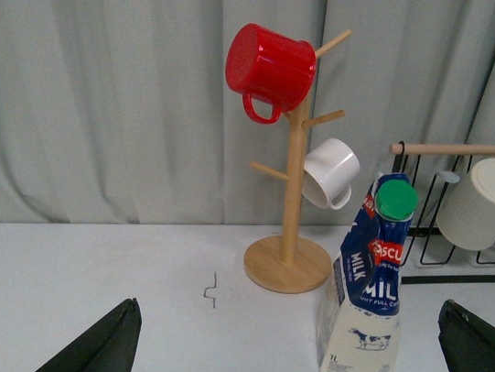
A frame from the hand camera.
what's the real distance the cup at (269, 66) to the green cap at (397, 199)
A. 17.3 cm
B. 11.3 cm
A. 17.3 cm
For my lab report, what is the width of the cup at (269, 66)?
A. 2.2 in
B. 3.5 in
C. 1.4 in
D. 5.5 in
B. 3.5 in
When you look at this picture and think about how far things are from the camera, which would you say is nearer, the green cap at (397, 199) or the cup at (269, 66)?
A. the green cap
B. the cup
A. the green cap
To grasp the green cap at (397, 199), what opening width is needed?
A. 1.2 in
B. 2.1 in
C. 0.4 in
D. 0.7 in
A. 1.2 in
